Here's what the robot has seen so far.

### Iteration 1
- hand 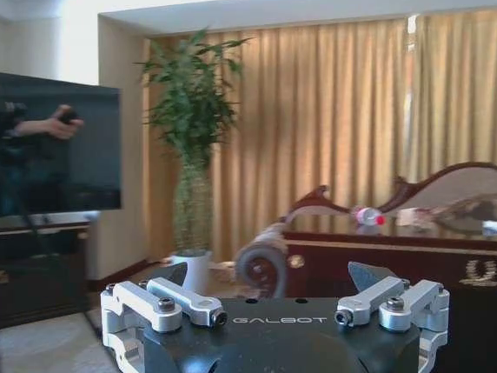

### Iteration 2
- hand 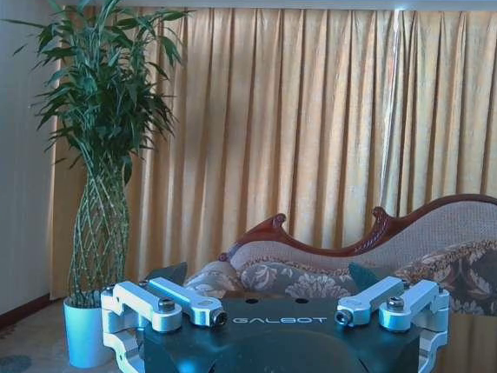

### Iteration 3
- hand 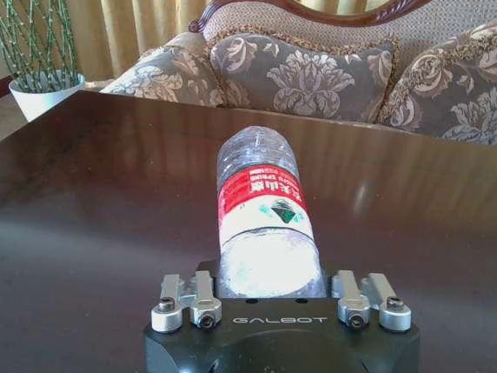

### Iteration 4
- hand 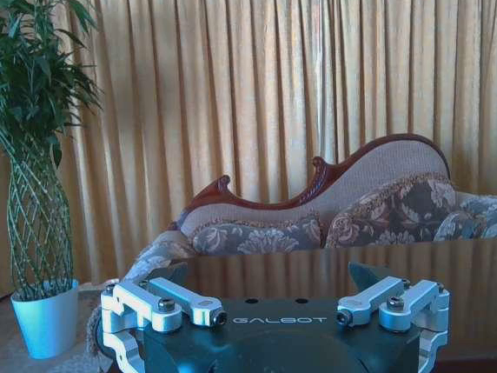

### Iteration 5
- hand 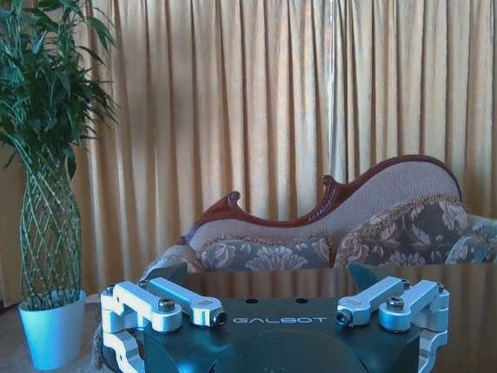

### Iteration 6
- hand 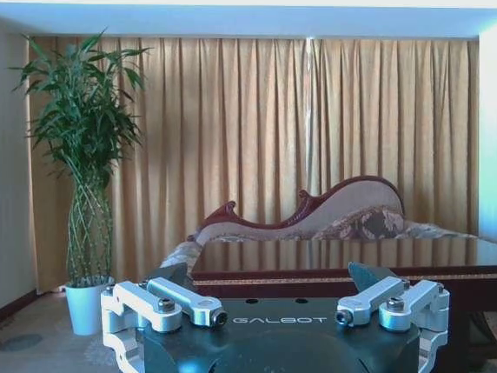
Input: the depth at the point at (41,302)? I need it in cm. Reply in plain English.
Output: 299 cm, roughly.
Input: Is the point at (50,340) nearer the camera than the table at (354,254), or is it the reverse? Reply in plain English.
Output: The table at (354,254), it seems.
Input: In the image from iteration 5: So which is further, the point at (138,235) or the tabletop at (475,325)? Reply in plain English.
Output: Probably the point at (138,235).
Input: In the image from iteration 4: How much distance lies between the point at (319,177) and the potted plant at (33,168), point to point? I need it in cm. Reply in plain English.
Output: 158 cm or so.
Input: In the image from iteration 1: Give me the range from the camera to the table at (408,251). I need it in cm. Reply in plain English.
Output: Depth: 102 cm.
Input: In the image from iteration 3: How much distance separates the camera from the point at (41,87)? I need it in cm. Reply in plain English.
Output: 161 cm, roughly.
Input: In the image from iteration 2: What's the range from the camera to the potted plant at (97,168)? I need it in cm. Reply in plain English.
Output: Close to 191 cm.
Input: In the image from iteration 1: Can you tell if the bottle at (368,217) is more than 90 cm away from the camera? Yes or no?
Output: Yes
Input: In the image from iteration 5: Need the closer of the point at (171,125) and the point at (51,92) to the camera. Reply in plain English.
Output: The point at (51,92) is the nearer one.
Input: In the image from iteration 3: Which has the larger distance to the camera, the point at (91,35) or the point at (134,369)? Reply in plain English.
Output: The more distant is the point at (91,35).
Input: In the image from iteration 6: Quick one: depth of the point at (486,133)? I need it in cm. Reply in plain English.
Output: Roughly 276 cm.
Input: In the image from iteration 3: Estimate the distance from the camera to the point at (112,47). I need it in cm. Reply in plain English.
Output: About 216 cm.
